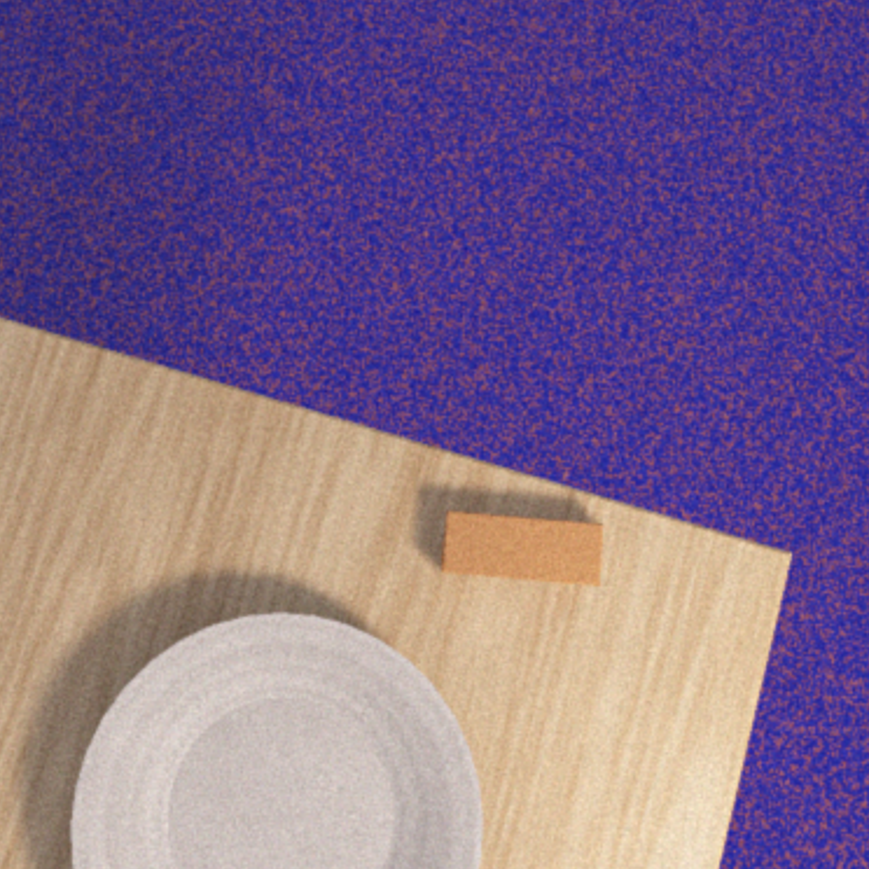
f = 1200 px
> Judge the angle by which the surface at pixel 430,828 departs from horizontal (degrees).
28 degrees
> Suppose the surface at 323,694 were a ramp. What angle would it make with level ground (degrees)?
20 degrees
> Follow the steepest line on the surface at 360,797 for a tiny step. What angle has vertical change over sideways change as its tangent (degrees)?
0 degrees
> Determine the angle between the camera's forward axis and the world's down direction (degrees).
6 degrees
